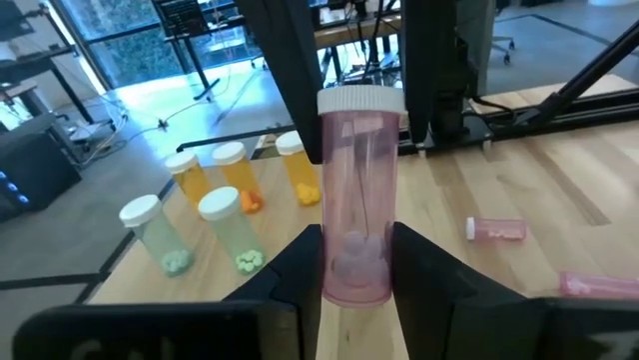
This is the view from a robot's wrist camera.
(1) If the pink bottle near (362, 110) got shoved toward the white cap near (141, 210), would it move to the right from the camera's view?
Solution: no
(2) Horizontally speaking, is the pink bottle near (362, 110) between the white cap near (141, 210) and the left edge of the image?
Solution: no
(3) Using a camera frame where z increases straight out from the lens, is the z value of the white cap near (141, 210) smaller than that of the pink bottle near (362, 110)?
Solution: no
(4) Which of the pink bottle near (362, 110) or the white cap near (141, 210) would a ball rolled straight from the camera at constant speed hit first, if aimed at each in turn?
Solution: the pink bottle
